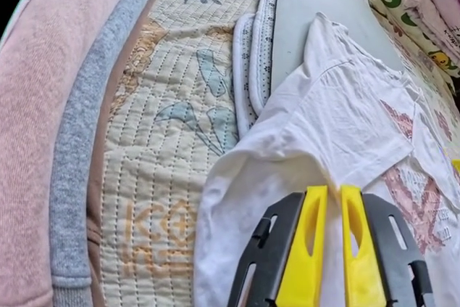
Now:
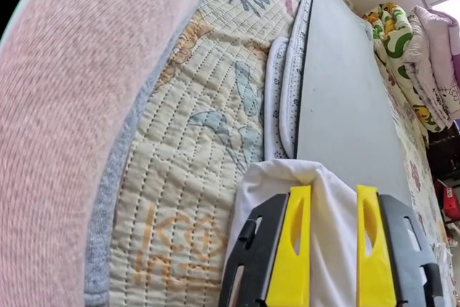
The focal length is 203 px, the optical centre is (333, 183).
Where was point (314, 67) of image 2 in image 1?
[288, 31]
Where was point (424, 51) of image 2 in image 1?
out of view
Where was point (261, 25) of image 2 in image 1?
[222, 11]
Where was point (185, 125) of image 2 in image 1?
[151, 123]
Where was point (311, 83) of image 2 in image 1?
[285, 46]
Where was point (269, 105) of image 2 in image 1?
[239, 80]
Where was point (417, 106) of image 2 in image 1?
[433, 52]
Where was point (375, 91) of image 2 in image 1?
[376, 42]
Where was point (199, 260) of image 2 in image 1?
[177, 245]
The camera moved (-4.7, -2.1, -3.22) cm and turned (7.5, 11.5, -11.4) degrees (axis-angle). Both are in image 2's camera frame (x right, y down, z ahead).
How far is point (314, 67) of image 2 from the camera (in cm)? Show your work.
In image 1: (288, 31)
Lens distortion: too large to triangulate
Depth by eye: about 29.8 cm
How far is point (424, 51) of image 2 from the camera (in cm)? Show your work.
In image 1: out of view, so can't triangulate
Depth by eye: about 91.9 cm
